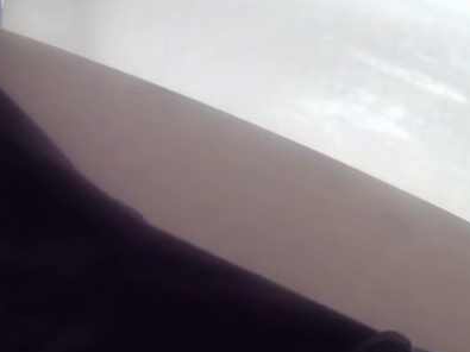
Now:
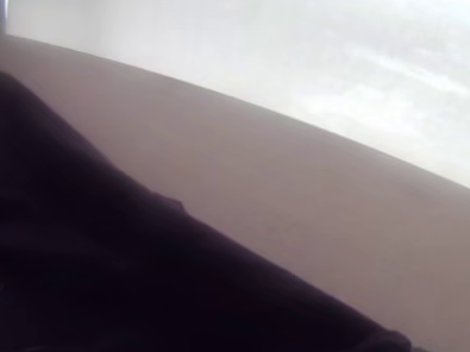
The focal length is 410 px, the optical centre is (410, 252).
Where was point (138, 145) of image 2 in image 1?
[112, 156]
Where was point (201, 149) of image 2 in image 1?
[176, 163]
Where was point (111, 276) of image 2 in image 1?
[73, 301]
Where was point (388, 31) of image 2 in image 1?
[379, 43]
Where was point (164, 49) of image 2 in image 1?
[152, 52]
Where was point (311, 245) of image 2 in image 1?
[283, 275]
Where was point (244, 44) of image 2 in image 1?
[231, 51]
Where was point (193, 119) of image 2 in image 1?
[170, 130]
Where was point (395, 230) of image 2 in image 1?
[375, 260]
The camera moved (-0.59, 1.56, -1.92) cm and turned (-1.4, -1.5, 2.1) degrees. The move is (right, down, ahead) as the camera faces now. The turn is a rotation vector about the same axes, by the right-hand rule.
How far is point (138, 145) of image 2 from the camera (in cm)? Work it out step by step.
Match in image 1: (112, 156)
Lens distortion: too large to triangulate
Depth by eye ≈ 28.2 cm
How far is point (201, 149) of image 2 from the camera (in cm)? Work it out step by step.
Match in image 1: (176, 163)
Lens distortion: too large to triangulate
Depth by eye ≈ 30.2 cm
